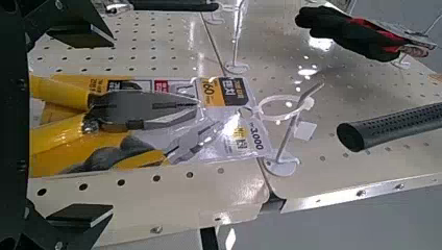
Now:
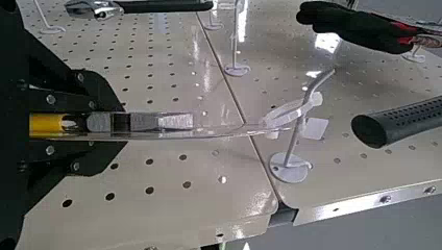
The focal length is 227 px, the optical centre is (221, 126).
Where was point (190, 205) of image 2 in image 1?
[192, 193]
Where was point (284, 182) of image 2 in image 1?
[274, 176]
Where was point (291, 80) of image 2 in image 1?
[286, 80]
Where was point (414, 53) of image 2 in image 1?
[401, 60]
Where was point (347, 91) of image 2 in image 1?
[337, 93]
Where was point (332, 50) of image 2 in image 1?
[326, 52]
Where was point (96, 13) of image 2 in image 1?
[108, 9]
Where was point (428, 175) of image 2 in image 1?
[398, 174]
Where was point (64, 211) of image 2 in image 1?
[80, 193]
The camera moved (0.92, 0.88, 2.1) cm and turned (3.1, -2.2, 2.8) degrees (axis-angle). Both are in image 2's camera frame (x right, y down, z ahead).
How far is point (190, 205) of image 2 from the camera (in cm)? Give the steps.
In image 1: (192, 193)
Lens distortion: small
With the camera's turn undone = (192, 193) rotated by (-3.1, 2.2, -2.8) degrees = (204, 207)
Disparity in x = 204 − 190 = 14 px
Pixels from centre = 204 − 221 = -17 px
Depth = (focal length × move right − pixels from centre × move ahead) / disparity = (227 × 0.92 − (-17) × 2.1) / 14 = (208.84 − (-35.7)) / 14 = 244.54 / 14 = 17.5 cm
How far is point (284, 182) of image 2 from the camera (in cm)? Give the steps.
In image 1: (274, 176)
Lens distortion: small
With the camera's turn undone = (274, 176) rotated by (-3.1, 2.2, -2.8) degrees = (287, 187)
Disparity in y = 187 − 182 = 5 px, too small to triangulate
Estimated depth ≈ 18.8 cm
